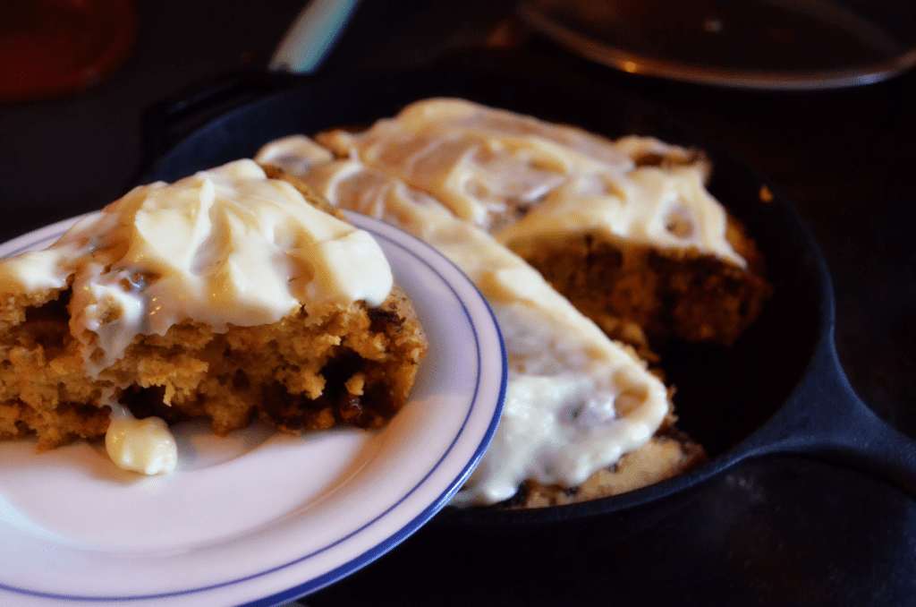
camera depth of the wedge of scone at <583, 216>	36.3cm.
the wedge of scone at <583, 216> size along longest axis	17.8cm.
